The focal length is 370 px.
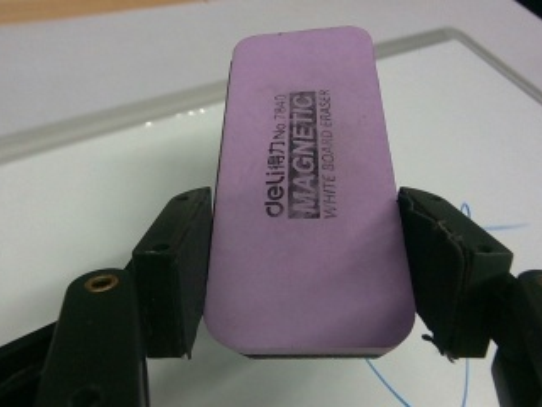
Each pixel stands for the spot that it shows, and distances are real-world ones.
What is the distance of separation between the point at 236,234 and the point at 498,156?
0.250 m

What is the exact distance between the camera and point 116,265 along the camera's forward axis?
0.160 m

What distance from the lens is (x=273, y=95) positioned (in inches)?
4.10

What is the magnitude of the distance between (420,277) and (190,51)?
0.245 m

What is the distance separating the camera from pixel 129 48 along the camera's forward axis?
0.842ft

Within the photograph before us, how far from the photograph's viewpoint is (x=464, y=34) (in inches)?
14.06

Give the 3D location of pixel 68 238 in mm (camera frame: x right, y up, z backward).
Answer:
(-90, -15, -162)

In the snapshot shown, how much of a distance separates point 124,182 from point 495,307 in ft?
0.547

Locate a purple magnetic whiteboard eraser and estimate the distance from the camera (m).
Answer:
(309, 182), 0.092 m

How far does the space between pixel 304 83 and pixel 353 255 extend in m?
0.052

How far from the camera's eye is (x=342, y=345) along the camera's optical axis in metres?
0.078

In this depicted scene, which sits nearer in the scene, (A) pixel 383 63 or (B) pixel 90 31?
(B) pixel 90 31

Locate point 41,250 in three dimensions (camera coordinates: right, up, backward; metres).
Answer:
(-0.099, -0.020, -0.157)

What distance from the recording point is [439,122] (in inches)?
10.67

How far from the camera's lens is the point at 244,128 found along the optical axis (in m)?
0.100

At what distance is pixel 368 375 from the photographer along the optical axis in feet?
0.516

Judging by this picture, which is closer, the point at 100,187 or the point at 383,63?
the point at 100,187

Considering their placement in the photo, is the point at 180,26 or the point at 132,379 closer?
the point at 132,379
